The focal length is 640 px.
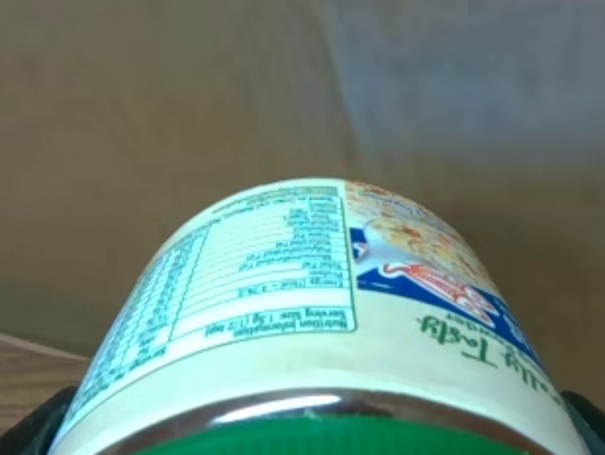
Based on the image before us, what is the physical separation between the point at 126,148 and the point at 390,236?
14.1 cm

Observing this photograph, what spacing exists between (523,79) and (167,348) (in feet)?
0.343

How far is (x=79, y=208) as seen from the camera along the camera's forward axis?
0.796ft

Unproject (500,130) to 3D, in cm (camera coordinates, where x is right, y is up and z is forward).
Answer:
(4.8, 2.4, 15.1)

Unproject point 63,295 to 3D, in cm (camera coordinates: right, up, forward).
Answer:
(-10.7, -3.0, 29.4)

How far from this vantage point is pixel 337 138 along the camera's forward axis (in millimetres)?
172

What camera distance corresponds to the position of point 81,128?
0.688 feet

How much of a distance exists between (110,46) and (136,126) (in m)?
0.028

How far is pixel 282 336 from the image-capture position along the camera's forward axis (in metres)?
0.069

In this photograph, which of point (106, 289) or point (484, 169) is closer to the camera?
point (484, 169)

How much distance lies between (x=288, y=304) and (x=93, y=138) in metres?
0.158

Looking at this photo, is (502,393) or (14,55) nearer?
(502,393)

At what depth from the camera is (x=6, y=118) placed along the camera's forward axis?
0.221 meters

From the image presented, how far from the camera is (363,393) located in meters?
0.061

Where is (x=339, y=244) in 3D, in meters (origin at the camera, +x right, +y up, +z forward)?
(0.005, -0.002, 0.084)

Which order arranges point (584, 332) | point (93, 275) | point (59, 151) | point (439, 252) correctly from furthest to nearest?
point (93, 275), point (59, 151), point (584, 332), point (439, 252)

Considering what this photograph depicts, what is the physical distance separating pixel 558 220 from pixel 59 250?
19.8cm

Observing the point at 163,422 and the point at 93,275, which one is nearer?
the point at 163,422

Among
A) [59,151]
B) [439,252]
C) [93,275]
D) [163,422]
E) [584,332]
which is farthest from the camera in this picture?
[93,275]

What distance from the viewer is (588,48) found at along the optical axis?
0.129 m

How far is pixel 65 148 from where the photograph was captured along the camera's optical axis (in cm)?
22.0

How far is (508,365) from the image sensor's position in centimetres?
7.2
